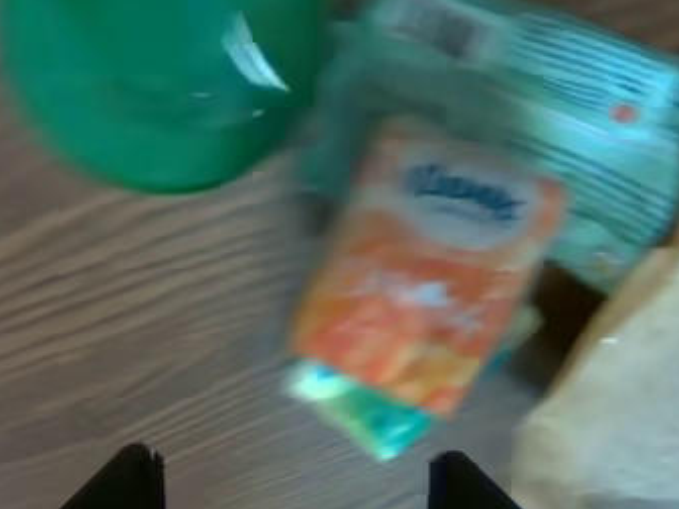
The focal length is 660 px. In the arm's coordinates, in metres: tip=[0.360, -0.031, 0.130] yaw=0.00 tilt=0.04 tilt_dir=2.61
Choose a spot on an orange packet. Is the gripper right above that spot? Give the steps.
Orange packet: pixel (449, 221)
Where the gripper would land: (325, 235)
Error right in the image ~ 0.032 m
Error up in the image ~ 0.008 m
Image right, in the arm's axes = (cos(yaw), sin(yaw)) = (cos(0.00), sin(0.00)) = (1.000, 0.000)
Image up, in the arm's axes = (-sin(yaw), cos(yaw)) = (0.000, 1.000)
Move = error right * image right + error up * image up = 0.032 * (1.000, 0.000) + 0.008 * (0.000, 1.000) = (0.032, 0.008) m
Target = tip + move = (0.360, -0.031) + (0.032, 0.008) = (0.392, -0.023) m
Distance to move = sqrt(0.032**2 + 0.008**2) = 0.033 m
Lined up (within 0.02 m)? 0.033 >= 0.02, so no
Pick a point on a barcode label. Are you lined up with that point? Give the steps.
Barcode label: pixel (427, 19)
Where the gripper would land: (325, 235)
Error right in the image ~ 0.026 m
Error up in the image ~ 0.055 m
Image right, in the arm's axes = (cos(yaw), sin(yaw)) = (cos(0.00), sin(0.00)) = (1.000, 0.000)
Image up, in the arm's axes = (-sin(yaw), cos(yaw)) = (0.000, 1.000)
Move = error right * image right + error up * image up = 0.026 * (1.000, 0.000) + 0.055 * (0.000, 1.000) = (0.026, 0.055) m
Target = tip + move = (0.360, -0.031) + (0.026, 0.055) = (0.386, 0.024) m
Distance to move = sqrt(0.026**2 + 0.055**2) = 0.061 m
Lined up (within 0.02 m)? 0.061 >= 0.02, so no
